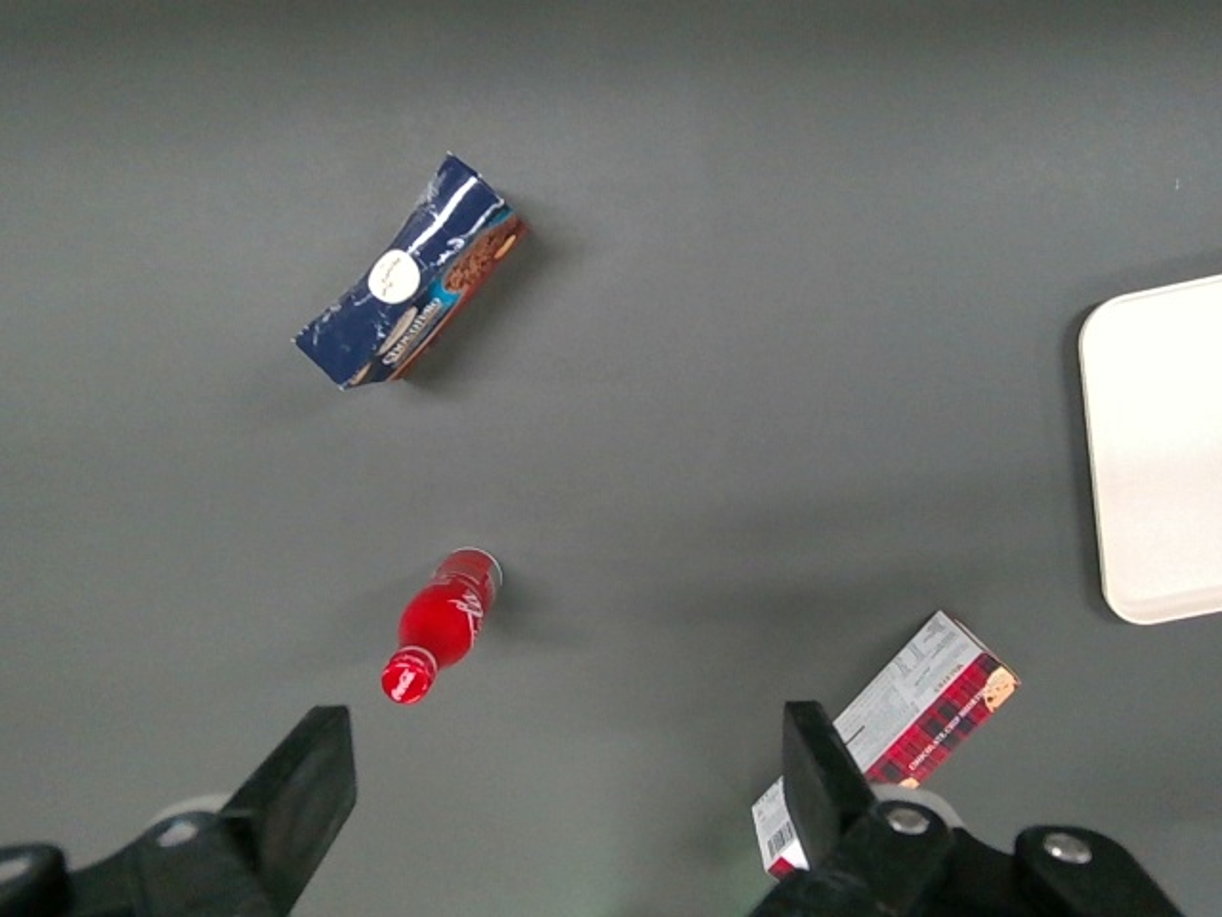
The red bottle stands 20.2 centimeters high.
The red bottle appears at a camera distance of 45.5 centimeters.
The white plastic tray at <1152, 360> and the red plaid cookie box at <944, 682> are 29.9 centimeters apart.
